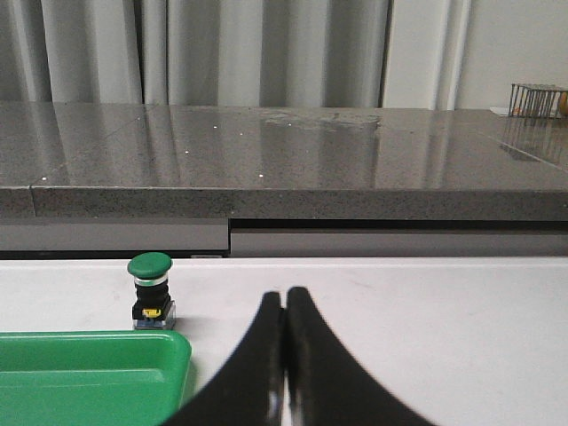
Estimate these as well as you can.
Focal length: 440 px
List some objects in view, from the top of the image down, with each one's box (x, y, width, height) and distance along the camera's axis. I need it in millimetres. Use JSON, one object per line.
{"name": "black wire basket", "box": [509, 83, 59, 36], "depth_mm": 997}
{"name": "orange fruit", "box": [557, 92, 11, 24], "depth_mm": 1003}
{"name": "green tray", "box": [0, 331, 191, 95], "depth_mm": 369}

